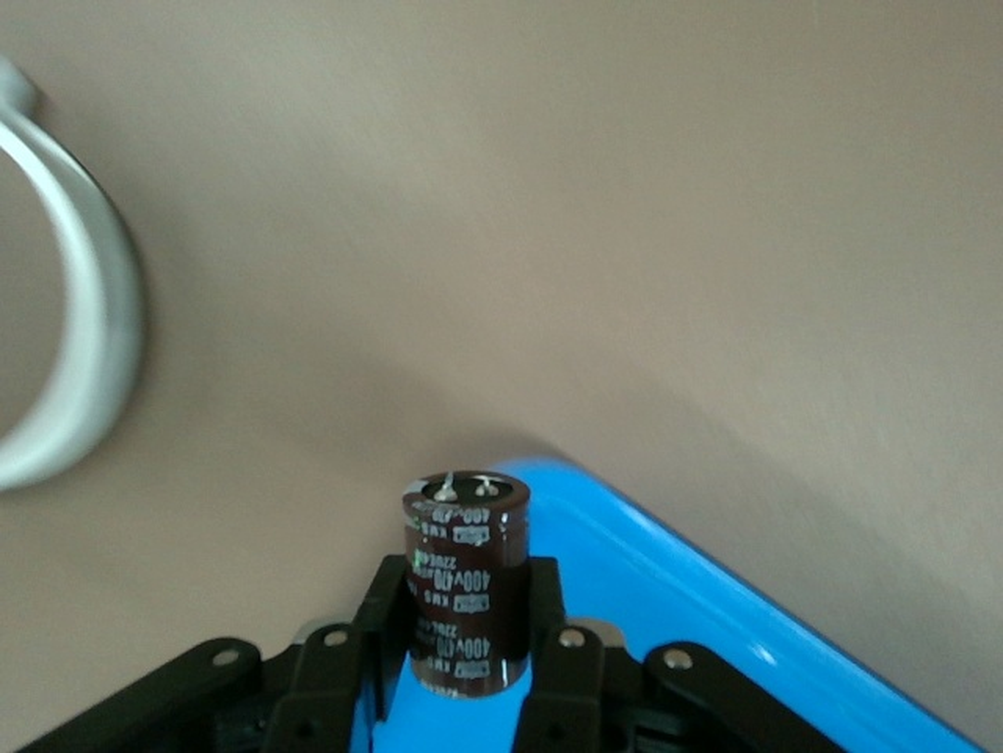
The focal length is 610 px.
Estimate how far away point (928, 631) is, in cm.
23.3
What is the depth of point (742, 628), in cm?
21.5
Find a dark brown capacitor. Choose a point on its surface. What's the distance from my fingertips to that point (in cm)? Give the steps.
Where the fingertips would meet: at (468, 613), depth ≈ 16.4 cm
Dark brown capacitor: at (466, 579), depth ≈ 13.3 cm
Ahead = object depth − fingertip depth = 13.3 − 16.4 = -3.1 cm
Right of the fingertips ≈ 0.1 cm
Down from the fingertips ≈ -1.9 cm
Straight-line distance = √(ahead² + right² + down²) = √((-3.1)² + 0.1² + (-1.9)²) = 3.6 cm
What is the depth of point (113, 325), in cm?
24.4
